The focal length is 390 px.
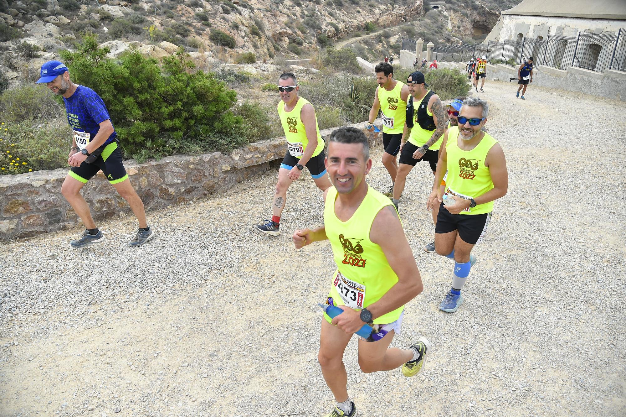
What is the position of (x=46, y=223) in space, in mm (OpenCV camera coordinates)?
(-3567, 205, 5250)

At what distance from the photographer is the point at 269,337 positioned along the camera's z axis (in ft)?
11.4

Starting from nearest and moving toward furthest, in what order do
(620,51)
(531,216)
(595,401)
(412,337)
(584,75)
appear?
(595,401) < (412,337) < (531,216) < (584,75) < (620,51)

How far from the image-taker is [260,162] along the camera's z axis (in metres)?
6.98

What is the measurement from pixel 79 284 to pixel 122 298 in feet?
1.99

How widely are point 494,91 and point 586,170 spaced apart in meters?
11.5

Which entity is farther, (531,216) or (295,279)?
(531,216)

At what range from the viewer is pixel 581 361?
3.17 m

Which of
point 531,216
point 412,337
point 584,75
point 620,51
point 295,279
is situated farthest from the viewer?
point 620,51

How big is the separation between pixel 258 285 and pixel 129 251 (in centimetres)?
178

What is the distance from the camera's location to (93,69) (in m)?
5.78

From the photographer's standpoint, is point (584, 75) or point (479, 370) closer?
point (479, 370)

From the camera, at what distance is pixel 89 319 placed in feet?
12.3

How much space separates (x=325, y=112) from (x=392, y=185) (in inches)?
122

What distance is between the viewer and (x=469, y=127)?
10.5 feet

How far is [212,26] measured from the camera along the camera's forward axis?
26.7 m

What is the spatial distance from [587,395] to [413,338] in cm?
128

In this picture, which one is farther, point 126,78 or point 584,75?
point 584,75

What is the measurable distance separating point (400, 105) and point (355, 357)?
363 centimetres

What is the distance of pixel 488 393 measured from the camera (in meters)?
2.89

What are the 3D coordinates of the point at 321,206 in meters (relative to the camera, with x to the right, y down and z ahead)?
(0.13, -0.03, 6.11)

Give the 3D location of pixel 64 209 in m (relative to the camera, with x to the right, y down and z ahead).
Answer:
(-3.36, 0.02, 5.31)

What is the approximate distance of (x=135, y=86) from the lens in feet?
19.8
